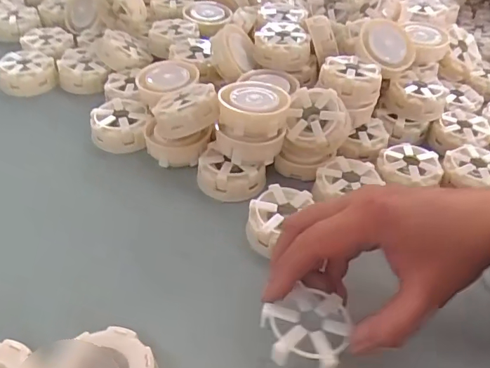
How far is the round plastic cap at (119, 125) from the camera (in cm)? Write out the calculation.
Endpoints: (90, 116), (150, 116)
Actual span ≈ 6.1 cm
Span in pixels = 150 - 90 = 60 px
Focal length ≈ 470 px
Depth = focal length × actual span / span in pixels = 470 × 6.1 / 60 = 47.8 cm
